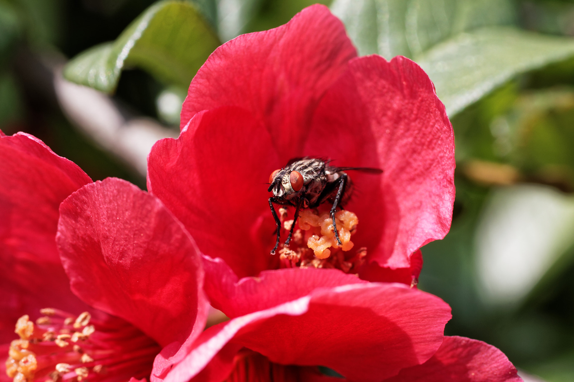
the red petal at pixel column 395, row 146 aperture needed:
0.016 meters
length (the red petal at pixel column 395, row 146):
0.024 meters
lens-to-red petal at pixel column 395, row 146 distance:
0.095 meters
